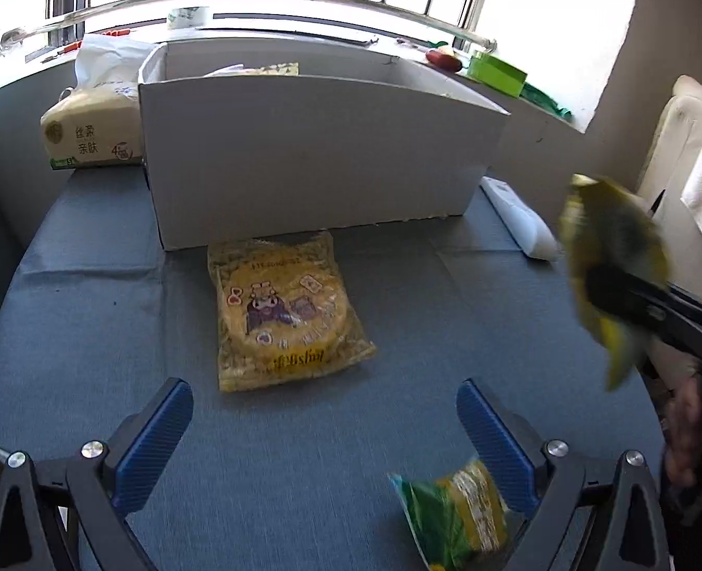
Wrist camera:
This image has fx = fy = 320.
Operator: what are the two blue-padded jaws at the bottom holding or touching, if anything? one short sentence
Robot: They're open with nothing gripped between them, though the right jaw overlaps a green and yellow packet in view and may be touching it.
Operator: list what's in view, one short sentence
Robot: A white box, a tissue pack, a clear-wrapped round snack, a green and yellow packet, a white remote-like object, a blurry yellow packet in a black gripper on the right, and clutter on the windowsill.
Operator: Of the two, the spot at column 289, row 529 and the box at column 313, row 156, which one is farther back?
Robot: The box at column 313, row 156.
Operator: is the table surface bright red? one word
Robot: No
Operator: how about the spot at column 347, row 72, is it farther than 100 mm from the camera
True or false?
Robot: True.
Operator: Farther one, the spot at column 524, row 195 or the table at column 73, row 323?
Robot: The spot at column 524, row 195.
